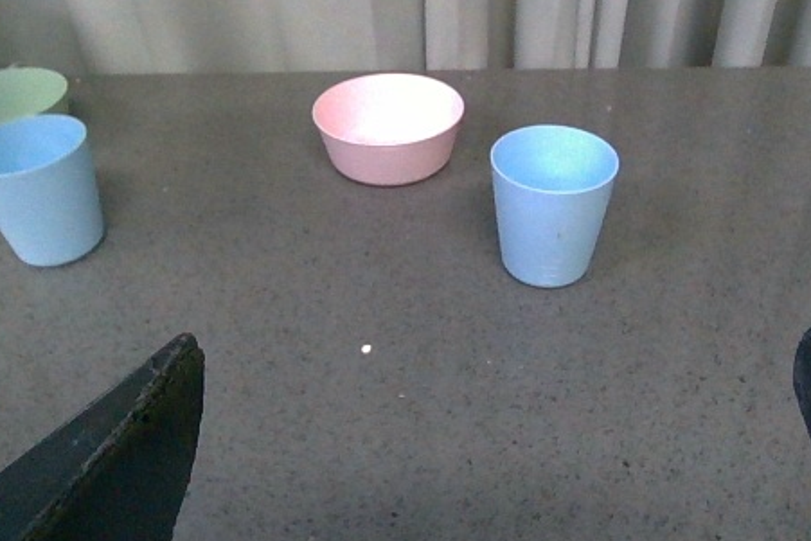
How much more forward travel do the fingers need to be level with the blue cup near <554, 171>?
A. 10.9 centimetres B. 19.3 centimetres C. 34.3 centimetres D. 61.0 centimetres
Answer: C
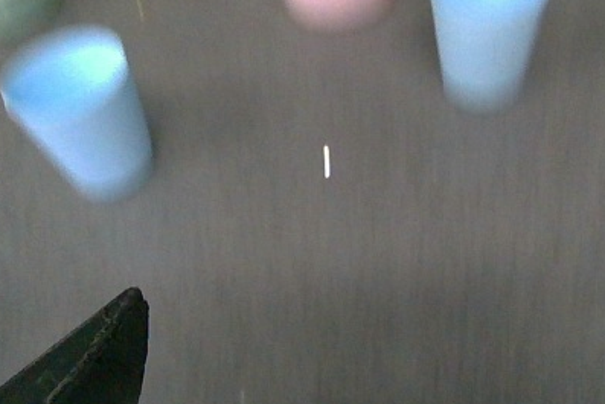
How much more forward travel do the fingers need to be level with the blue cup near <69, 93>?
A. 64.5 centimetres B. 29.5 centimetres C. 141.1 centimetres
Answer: B
